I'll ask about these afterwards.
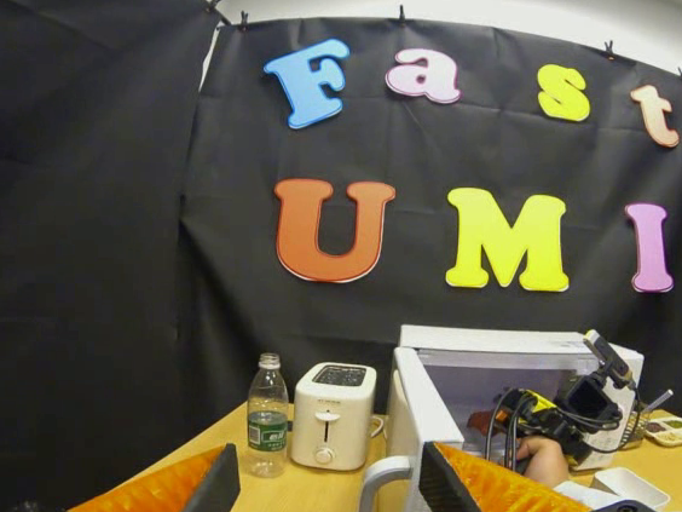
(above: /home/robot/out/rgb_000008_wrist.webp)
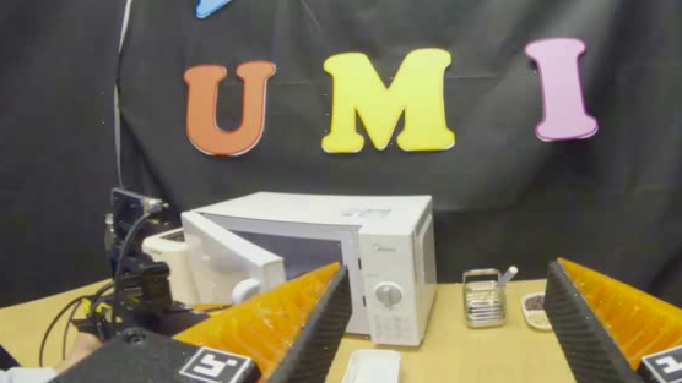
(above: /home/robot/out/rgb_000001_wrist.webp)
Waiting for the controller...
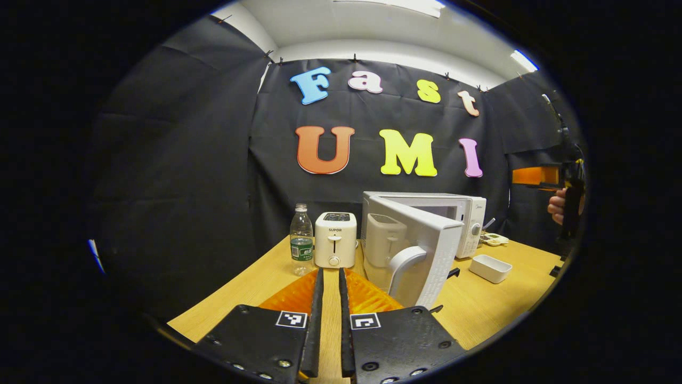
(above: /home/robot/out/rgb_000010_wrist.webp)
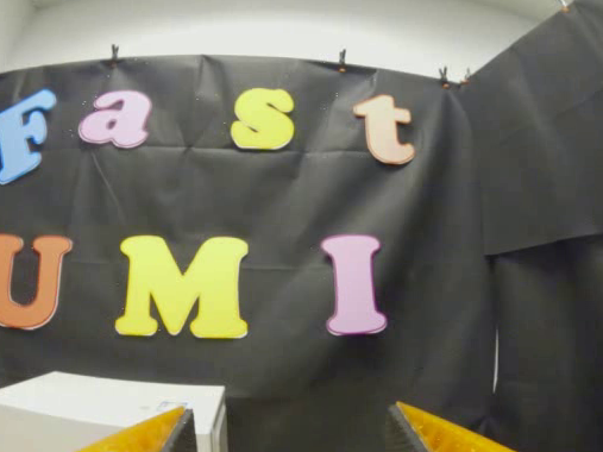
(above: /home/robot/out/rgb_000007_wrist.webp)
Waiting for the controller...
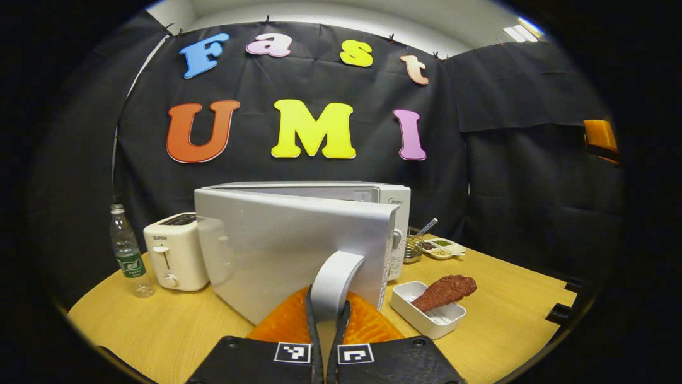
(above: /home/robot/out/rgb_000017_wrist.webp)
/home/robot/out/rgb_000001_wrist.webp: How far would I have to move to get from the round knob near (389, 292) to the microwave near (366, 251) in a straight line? 0.08 meters
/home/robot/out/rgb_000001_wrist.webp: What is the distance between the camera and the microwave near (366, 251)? 0.60 meters
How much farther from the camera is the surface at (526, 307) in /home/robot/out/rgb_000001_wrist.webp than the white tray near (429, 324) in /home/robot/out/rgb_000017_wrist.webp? 0.48 meters
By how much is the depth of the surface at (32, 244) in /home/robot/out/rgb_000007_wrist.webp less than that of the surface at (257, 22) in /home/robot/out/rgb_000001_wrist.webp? 0.17 meters
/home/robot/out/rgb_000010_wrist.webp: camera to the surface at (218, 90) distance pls 0.50 meters
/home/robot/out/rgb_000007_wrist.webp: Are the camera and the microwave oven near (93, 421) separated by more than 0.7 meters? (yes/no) no
